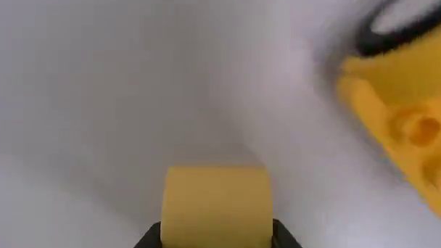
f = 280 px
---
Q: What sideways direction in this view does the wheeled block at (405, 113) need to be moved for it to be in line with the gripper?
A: left
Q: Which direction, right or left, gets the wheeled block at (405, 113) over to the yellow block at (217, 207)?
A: left
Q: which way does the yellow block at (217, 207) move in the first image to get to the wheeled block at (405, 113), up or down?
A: up
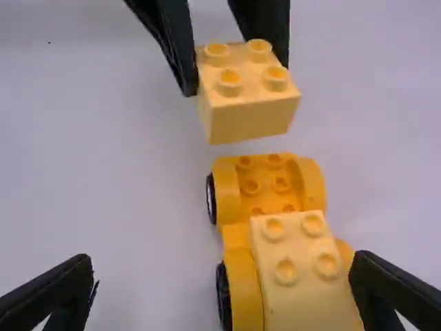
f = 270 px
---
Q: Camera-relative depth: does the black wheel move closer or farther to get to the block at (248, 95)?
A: closer
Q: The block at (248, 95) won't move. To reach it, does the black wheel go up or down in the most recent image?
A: up
